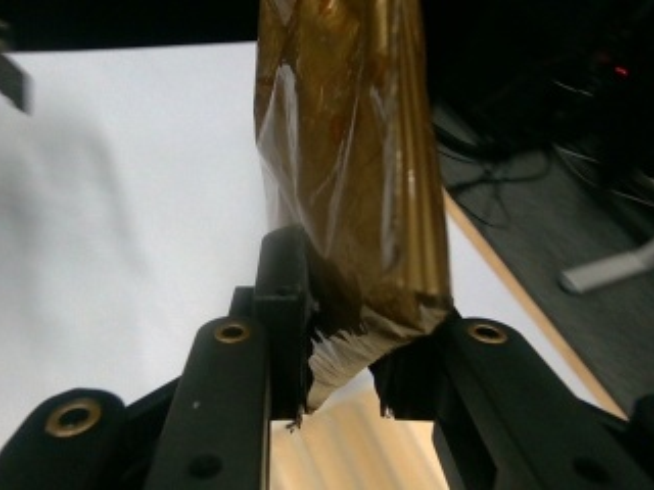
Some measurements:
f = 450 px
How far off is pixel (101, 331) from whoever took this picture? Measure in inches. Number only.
13.6
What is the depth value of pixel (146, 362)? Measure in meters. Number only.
0.341
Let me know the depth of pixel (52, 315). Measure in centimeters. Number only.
34.2
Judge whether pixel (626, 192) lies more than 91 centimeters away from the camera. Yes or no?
yes
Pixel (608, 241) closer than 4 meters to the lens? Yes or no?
yes
